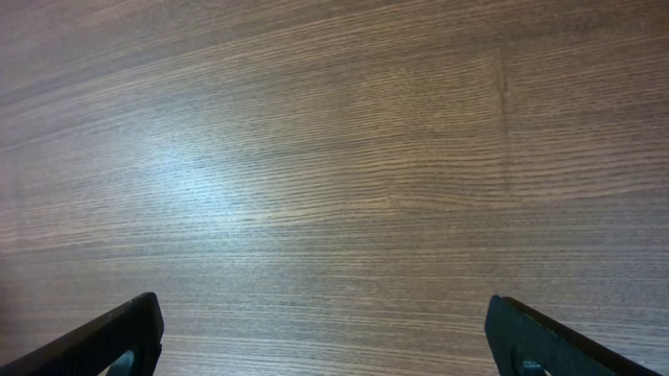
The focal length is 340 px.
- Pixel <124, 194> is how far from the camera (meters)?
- 0.293 m
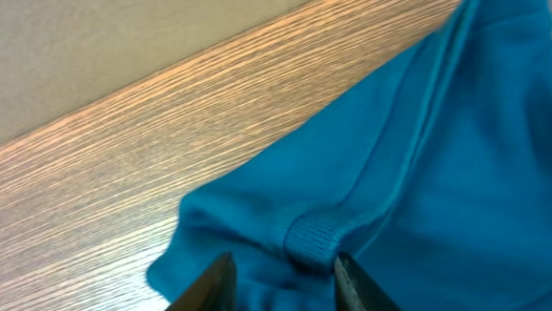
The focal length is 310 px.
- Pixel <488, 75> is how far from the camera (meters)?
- 0.126 m
